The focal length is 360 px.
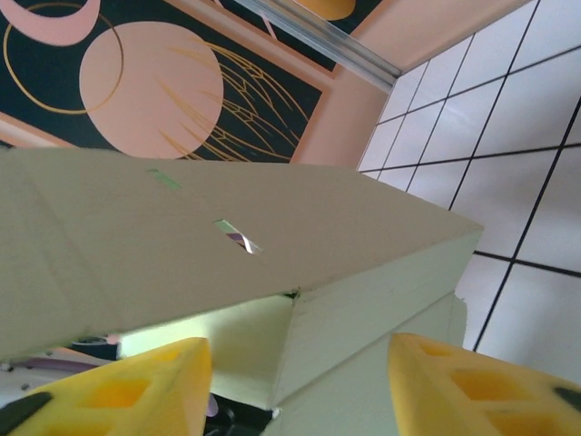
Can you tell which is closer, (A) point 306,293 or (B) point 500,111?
(A) point 306,293

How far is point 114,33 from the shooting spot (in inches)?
24.94

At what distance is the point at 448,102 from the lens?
0.48 meters

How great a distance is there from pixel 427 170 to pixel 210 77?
1.466ft

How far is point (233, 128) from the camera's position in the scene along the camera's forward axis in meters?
0.70

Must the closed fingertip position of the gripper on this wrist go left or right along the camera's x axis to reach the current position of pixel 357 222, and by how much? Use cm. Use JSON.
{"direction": "right", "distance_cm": 2.5}

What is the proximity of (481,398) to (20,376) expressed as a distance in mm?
326

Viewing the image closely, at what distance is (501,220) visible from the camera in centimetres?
31.2

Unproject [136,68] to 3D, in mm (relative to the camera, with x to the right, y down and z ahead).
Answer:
(-280, -279, 648)

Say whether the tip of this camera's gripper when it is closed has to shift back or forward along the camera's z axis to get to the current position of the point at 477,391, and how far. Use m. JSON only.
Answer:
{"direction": "back", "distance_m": 0.021}

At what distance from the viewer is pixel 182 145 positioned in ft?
2.23

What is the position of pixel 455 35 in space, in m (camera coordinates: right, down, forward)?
(0.255, -0.288, 0.550)

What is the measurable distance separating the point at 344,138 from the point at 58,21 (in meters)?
0.56

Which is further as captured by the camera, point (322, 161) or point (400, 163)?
point (322, 161)

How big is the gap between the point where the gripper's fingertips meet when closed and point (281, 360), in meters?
0.005

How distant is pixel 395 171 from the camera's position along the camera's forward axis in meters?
0.53

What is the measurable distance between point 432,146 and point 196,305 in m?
0.46

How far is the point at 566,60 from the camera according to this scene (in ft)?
1.05

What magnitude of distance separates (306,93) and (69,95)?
43.4 centimetres

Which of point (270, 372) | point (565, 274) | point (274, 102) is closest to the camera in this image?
point (270, 372)

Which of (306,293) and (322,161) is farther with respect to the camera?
(322,161)

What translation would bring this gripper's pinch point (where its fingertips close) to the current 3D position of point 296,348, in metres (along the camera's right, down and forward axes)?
(0.000, -0.001, 0.002)

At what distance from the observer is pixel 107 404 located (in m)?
0.07

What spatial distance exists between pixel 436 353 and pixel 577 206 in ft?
0.82

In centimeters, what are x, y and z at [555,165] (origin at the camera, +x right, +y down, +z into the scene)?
(21.3, -4.5, 28.5)

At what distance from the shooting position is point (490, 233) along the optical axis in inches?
12.51

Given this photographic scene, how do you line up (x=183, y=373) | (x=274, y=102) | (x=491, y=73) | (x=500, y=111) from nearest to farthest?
1. (x=183, y=373)
2. (x=500, y=111)
3. (x=491, y=73)
4. (x=274, y=102)
